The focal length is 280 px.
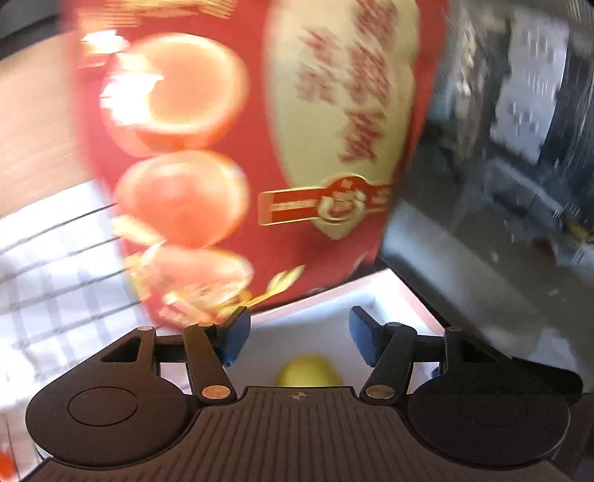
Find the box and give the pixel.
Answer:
(319,326)

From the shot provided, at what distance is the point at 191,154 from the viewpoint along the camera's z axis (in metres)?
0.153

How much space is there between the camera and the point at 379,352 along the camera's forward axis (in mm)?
98

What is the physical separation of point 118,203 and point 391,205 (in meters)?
0.231

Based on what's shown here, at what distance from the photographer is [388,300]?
287 mm

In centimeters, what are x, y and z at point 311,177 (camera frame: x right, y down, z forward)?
(1.0, -4.6, 18.9)

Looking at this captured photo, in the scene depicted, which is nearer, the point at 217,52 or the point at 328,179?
the point at 217,52

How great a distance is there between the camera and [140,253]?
0.199m

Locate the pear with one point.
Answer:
(308, 371)

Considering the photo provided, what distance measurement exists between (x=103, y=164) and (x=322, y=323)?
0.246 metres

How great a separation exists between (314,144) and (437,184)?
19.9 cm

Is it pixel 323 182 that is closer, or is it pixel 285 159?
pixel 285 159

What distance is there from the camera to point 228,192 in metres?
0.175

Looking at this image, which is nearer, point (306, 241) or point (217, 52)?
point (217, 52)

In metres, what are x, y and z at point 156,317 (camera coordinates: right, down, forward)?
(-0.142, 0.075, 0.248)

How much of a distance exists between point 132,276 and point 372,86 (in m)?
0.248

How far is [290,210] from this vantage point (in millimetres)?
199

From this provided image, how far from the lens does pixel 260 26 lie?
0.397ft

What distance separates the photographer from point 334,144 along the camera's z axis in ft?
0.591
